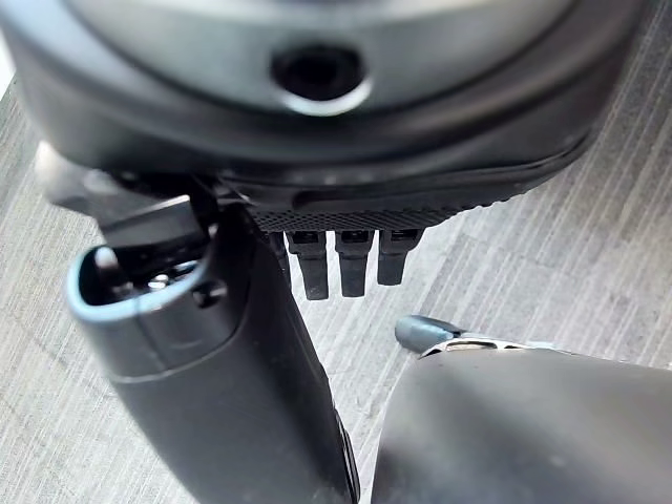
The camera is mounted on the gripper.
### the camera and the surface at (256,417) more than 11 cm apart? Answer yes or no.
No

### I want to know how far the surface at (245,260) is from the surface at (256,417). Measure in centimeters.
3.1 cm

### Where along the depth axis is the surface at (25,401), counting from the camera? Measure in centimeters.
77.5 cm

